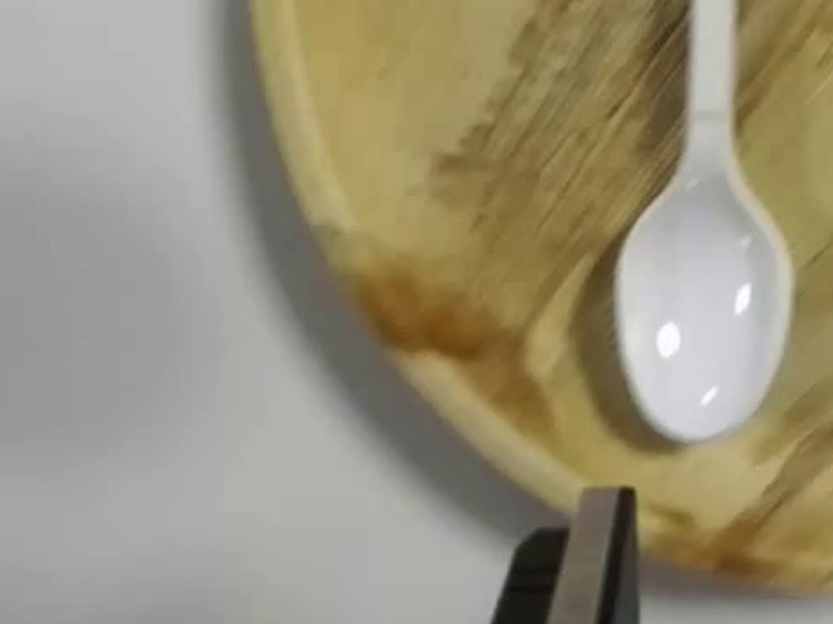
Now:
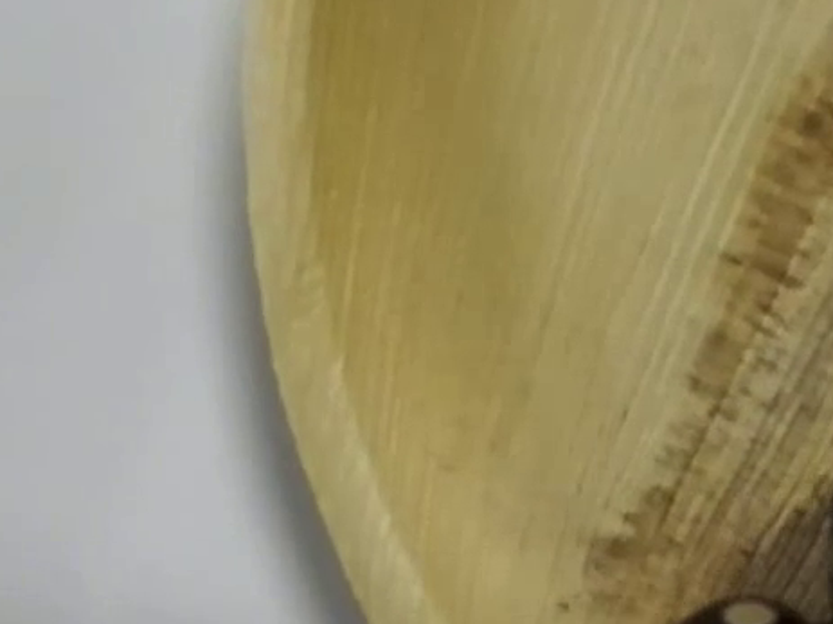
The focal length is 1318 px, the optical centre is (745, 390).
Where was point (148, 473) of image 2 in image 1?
[145, 74]
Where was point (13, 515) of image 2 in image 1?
[49, 89]
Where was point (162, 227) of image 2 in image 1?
out of view
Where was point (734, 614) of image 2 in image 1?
on the gripper
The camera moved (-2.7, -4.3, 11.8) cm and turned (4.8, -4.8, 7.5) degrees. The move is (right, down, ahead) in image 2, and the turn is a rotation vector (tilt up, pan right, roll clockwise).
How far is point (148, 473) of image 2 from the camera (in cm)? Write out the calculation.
Same point in image 1: (145, 74)
Lens distortion: small
With the camera's turn undone = (145, 74) rotated by (-4.8, 4.8, -7.5) degrees = (254, 267)
Shift in y = 267 - 473 = -206 px
Pixels from centre = 267 - 390 = -123 px
Depth = (focal length * move down - pixels from centre * move ahead) / shift = (1318 * (-4.3) - (-123) * 11.8) / (-206) = (-5667.4 - (-1451.4)) / (-206) = -4216 / (-206) = 20.5 cm
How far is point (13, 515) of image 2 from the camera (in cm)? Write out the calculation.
Same point in image 1: (49, 89)
Lens distortion: small
With the camera's turn undone = (49, 89) rotated by (-4.8, 4.8, -7.5) degrees = (168, 294)
Shift in y = 294 - 515 = -221 px
Pixels from centre = 294 - 390 = -96 px
Depth = (focal length * move down - pixels from centre * move ahead) / shift = (1318 * (-4.3) - (-96) * 11.8) / (-221) = (-5667.4 - (-1132.8)) / (-221) = -4534.6 / (-221) = 20.5 cm
